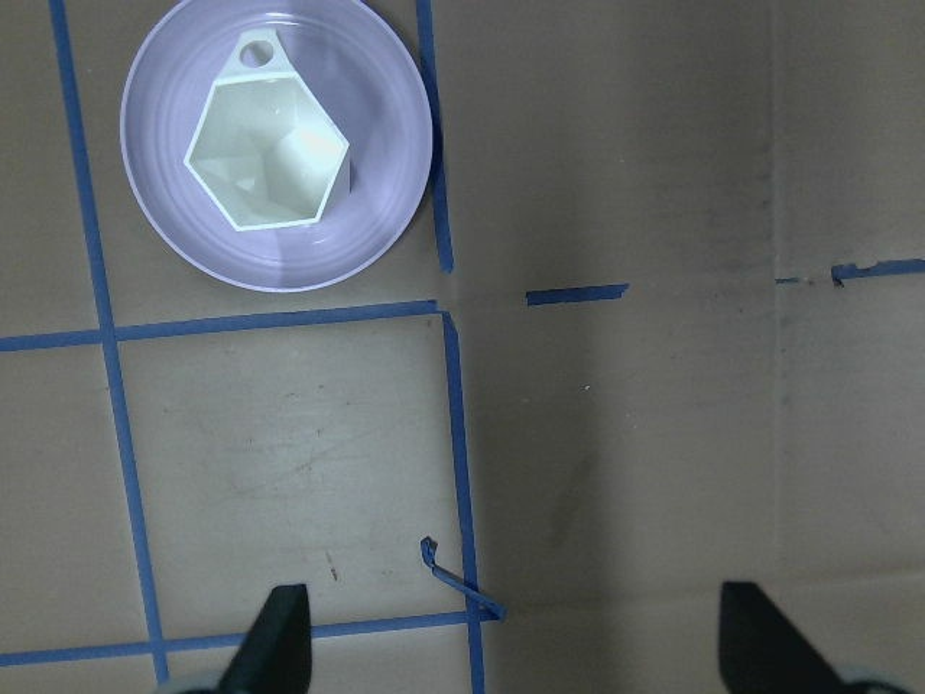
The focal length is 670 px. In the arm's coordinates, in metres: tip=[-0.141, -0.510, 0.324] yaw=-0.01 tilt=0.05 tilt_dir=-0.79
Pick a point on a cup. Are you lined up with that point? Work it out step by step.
Cup: at (268, 152)
Spot straight below the gripper: (466, 364)
Gap right in the picture ≈ -0.130 m
Gap up in the picture ≈ 0.149 m
Picture right, in the arm's axes = (cos(yaw), sin(yaw)) = (cos(-0.01), sin(-0.01)) = (1.000, -0.010)
Picture up, in the arm's axes = (-sin(yaw), cos(yaw)) = (0.010, 1.000)
Move = gap right × picture right + gap up × picture up = -0.130 × (1.000, -0.010) + 0.149 × (0.010, 1.000) = (-0.129, 0.150) m
New position = tip + move = (-0.141, -0.510) + (-0.129, 0.150) = (-0.270, -0.360) m
Length of the move = √((-0.129)² + 0.150²) = 0.198 m
Lined up (within 0.02 m)? 0.198 ≥ 0.02, so no
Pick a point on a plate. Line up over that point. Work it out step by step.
Plate: at (385, 220)
Spot straight below the gripper: (466, 364)
Gap right in the picture ≈ -0.054 m
Gap up in the picture ≈ 0.102 m
Picture right, in the arm's axes = (cos(yaw), sin(yaw)) = (cos(-0.01), sin(-0.01)) = (1.000, -0.010)
Picture up, in the arm's axes = (-sin(yaw), cos(yaw)) = (0.010, 1.000)
Move = gap right × picture right + gap up × picture up = -0.054 × (1.000, -0.010) + 0.102 × (0.010, 1.000) = (-0.053, 0.103) m
New position = tip + move = (-0.141, -0.510) + (-0.053, 0.103) = (-0.194, -0.407) m
Length of the move = √((-0.053)² + 0.103²) = 0.116 m
Already lined up (within 0.02 m)? 0.116 ≥ 0.02, so no
